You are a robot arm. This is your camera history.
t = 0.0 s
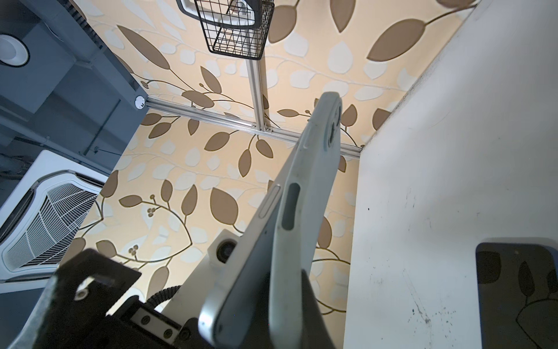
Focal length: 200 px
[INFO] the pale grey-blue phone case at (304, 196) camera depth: 3.3 in
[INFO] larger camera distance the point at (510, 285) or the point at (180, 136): The point at (180, 136)
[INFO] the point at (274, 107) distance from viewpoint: 27.6 in
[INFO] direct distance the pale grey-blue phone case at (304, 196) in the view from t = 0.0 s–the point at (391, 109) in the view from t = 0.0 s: 24.3 in
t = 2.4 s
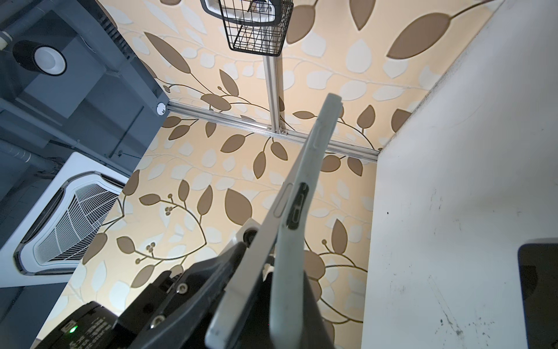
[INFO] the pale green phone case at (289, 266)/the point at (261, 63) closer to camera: The pale green phone case at (289, 266)
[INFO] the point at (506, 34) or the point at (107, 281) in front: The point at (506, 34)
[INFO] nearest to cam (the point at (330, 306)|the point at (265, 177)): The point at (330, 306)
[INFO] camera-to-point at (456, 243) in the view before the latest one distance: 10.2 in
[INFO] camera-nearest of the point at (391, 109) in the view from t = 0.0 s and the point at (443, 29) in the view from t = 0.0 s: The point at (443, 29) in the view from t = 0.0 s
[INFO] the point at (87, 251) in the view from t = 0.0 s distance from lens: 4.1 in
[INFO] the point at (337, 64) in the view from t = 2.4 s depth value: 19.9 in
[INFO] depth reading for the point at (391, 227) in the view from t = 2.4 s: 19.5 in
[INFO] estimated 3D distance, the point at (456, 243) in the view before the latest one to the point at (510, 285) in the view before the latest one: 2.9 in
